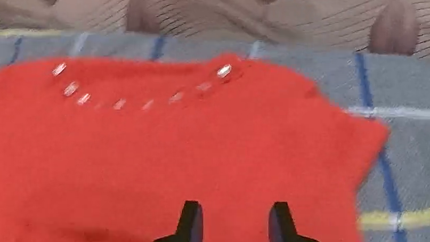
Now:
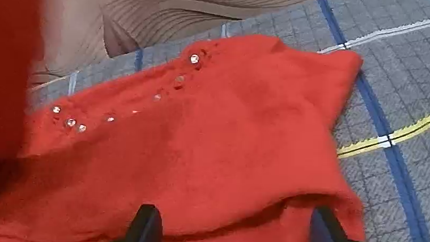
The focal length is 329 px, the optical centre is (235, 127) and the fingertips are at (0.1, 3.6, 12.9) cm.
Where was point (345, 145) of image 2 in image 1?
[359, 212]
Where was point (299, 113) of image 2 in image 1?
[321, 165]
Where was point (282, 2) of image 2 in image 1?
[317, 42]
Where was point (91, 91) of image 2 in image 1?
[100, 62]
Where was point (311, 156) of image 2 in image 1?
[327, 212]
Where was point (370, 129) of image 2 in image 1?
[383, 203]
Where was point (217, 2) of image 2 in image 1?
[257, 19]
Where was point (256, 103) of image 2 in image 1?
[281, 140]
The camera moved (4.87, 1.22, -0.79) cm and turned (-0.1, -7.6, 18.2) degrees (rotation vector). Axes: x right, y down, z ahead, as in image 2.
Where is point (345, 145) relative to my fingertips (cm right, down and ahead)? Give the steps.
Same point in image 1: (359, 212)
Lens distortion: too large to triangulate
Depth: about 18.1 cm
Right of the camera: about 6.3 cm
Down from the camera: about 1.0 cm
From the fingertips = (right, down, depth) - fingertips = (6.3, 1.0, 18.1) - (0.1, 3.6, 12.9) = (6.2, -2.6, 5.2) cm
If I closed now, would that point be between the fingertips? no
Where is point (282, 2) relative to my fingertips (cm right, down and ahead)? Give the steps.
Same point in image 1: (317, 42)
Lens distortion: small
Corrected for the turn = (317, 42) rotated by (0.1, 7.6, -18.2) degrees = (332, 9)
Disparity in x = 332 - 282 = 50 px
Pixels from centre = 332 - 235 = 97 px
Depth = (focal length * move right - pixels from centre * move ahead) / disparity = (329 * 4.87 - 97 * (-0.79)) / 50 = (1602.23 - (-76.63)) / 50 = 1678.86 / 50 = 33.6 cm
Right of the camera: about 5.0 cm
Down from the camera: about -13.4 cm
From the fingertips = (right, down, depth) - fingertips = (5.0, -13.4, 33.6) - (0.1, 3.6, 12.9) = (4.9, -17.0, 20.7) cm
If I closed now, would that point be between the fingertips? no
